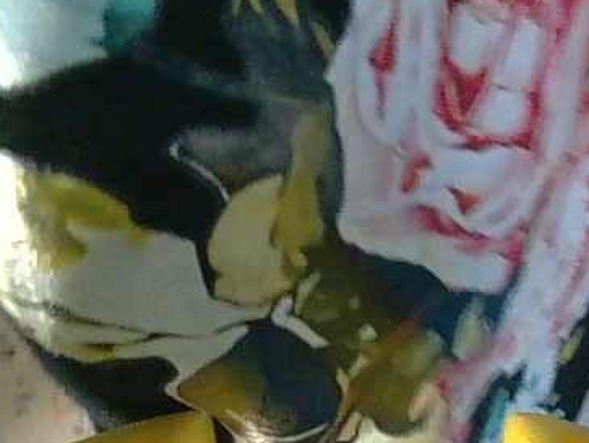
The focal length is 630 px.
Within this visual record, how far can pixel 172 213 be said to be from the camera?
0.074m

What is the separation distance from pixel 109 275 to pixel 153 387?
0.064 feet

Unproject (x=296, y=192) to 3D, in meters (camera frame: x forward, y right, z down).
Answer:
(0.080, 0.000, -0.004)

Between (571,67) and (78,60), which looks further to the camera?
(571,67)

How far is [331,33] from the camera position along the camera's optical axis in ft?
0.235

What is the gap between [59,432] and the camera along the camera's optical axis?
101 millimetres

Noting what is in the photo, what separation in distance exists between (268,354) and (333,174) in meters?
0.028

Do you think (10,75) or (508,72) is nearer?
(10,75)

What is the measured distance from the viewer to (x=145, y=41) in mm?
65

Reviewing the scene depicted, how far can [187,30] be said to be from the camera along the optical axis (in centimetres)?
6.6

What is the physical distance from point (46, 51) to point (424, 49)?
0.140 feet

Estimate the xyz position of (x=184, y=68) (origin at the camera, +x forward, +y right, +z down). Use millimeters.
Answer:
(67, -11, -16)

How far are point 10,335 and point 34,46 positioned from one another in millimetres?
44

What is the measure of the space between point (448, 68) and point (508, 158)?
2.1cm

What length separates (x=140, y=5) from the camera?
0.206ft

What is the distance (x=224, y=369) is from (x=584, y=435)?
0.049m

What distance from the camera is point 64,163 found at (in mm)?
68

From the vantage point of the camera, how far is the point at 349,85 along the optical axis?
0.249 feet

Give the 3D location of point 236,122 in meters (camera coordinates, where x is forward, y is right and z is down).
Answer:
(0.072, -0.006, -0.011)

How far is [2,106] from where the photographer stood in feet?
0.210
